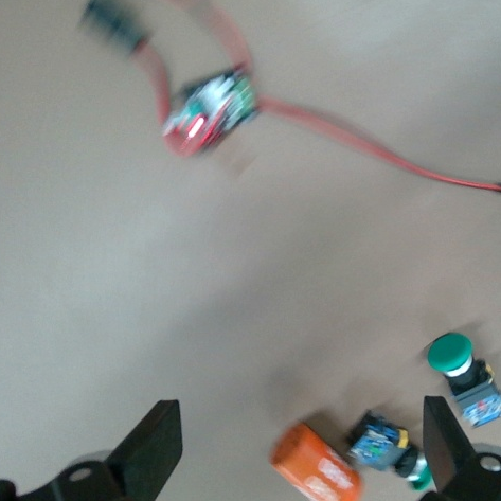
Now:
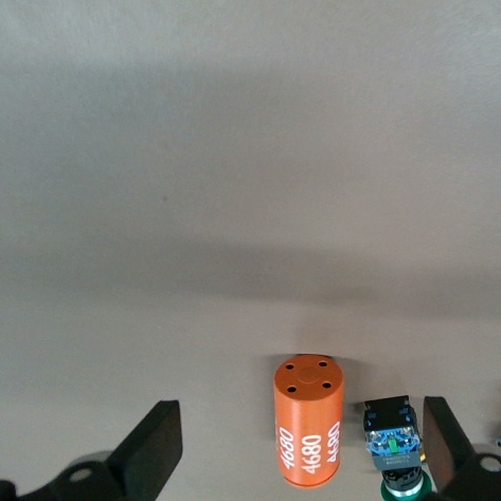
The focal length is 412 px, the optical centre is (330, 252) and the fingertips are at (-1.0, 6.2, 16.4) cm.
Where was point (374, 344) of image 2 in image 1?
[319, 392]
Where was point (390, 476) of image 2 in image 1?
[396, 468]
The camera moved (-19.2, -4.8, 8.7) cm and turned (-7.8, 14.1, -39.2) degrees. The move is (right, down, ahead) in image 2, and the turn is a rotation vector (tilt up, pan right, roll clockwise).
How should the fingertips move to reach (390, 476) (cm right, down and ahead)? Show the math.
Same point in image 1: (396, 468)
Lens distortion: small
Without the rotation = (396, 468) rotated by (7.8, -14.1, 39.2) degrees = (172, 370)
Parallax in x = 172 − 390 = -218 px
Pixels from centre = 172 − 330 = -158 px
Depth = (focal length × move right − pixels from centre × move ahead) ÷ parallax = (412 × (-19.2) − (-158) × 8.7) ÷ (-218) = (-7910.4 − (-1374.6)) ÷ (-218) = -6535.8 ÷ (-218) = 30.0 cm
Right of the camera ≈ 4.4 cm
Down from the camera ≈ 16.5 cm
From the fingertips = (right, down, depth) − fingertips = (4.4, 16.5, 30.0) − (-1.0, 6.2, 16.4) = (5.4, 10.3, 13.6) cm
Between the fingers? no
